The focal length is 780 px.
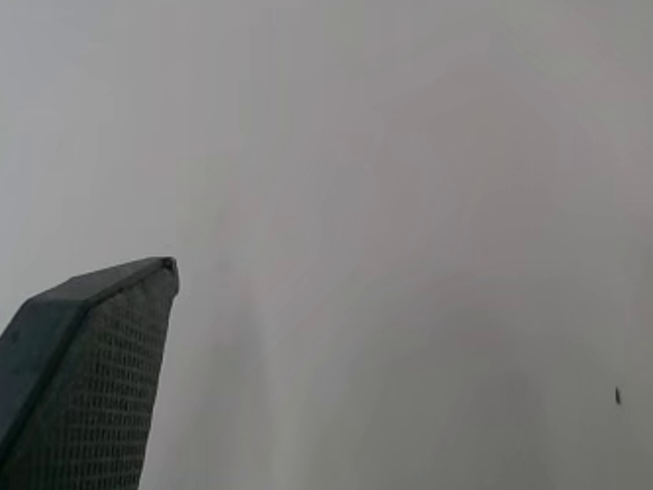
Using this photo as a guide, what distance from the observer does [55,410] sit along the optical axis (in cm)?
6.9

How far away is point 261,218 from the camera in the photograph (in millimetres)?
161

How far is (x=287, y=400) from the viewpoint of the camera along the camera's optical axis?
5.17 inches

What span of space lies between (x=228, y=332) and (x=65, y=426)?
2.83 inches

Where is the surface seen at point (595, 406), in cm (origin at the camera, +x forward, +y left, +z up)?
(12.3, -4.3, -2.6)

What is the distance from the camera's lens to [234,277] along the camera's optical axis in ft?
0.494

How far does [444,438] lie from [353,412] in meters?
0.015

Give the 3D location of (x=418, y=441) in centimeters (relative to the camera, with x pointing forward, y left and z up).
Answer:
(12.5, -1.5, -3.2)

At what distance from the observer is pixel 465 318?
0.139 metres

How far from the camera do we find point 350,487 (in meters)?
0.121

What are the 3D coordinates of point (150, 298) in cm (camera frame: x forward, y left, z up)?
(9.7, 2.2, -0.7)

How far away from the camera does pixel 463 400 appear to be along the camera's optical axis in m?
0.128

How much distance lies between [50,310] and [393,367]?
0.071 metres

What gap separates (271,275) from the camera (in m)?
0.150

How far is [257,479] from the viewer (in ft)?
0.401
